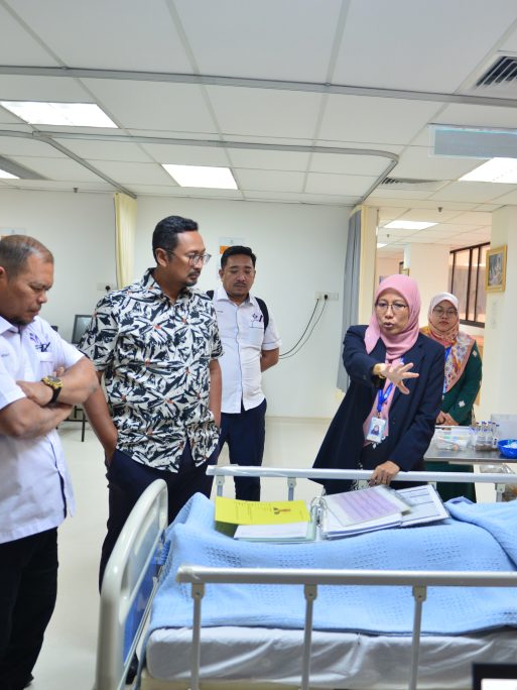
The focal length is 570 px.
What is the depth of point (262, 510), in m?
1.971
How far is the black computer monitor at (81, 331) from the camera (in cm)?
689.8
